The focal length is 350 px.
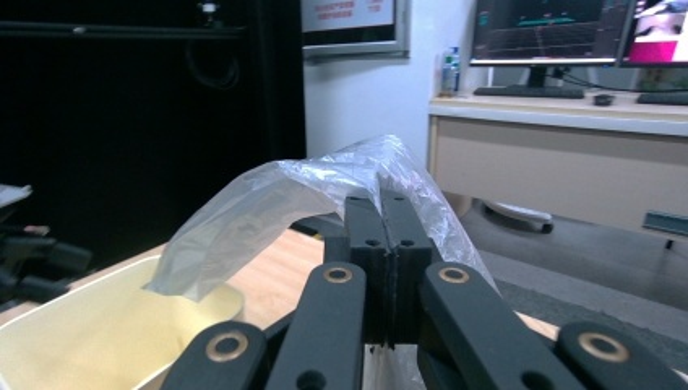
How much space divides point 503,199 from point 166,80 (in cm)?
144.2

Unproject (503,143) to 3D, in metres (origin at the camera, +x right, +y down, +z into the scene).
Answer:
(0.633, -0.200, 1.384)

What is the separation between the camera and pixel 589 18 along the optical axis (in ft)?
4.259

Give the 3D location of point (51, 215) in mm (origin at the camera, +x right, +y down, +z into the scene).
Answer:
(-1004, 71, 1204)

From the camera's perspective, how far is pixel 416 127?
5.135 ft

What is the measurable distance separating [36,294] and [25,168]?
3.413 ft

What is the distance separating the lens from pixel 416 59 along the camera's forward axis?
4.790 feet

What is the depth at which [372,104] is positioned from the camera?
165.5 centimetres

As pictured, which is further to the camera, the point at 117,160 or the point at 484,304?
the point at 117,160

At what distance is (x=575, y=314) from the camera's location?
1.280m

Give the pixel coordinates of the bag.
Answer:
(278, 202)

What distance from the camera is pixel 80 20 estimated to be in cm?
112.2

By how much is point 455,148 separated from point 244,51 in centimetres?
102.6

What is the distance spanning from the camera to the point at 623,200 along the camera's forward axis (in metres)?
1.200

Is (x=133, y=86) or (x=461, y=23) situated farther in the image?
(x=461, y=23)

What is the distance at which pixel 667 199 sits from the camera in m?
1.121

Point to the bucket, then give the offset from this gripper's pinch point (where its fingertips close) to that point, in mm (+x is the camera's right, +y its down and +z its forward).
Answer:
(99,342), offset (-249, 139, 233)

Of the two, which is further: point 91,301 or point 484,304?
point 91,301

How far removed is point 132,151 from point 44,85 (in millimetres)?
329
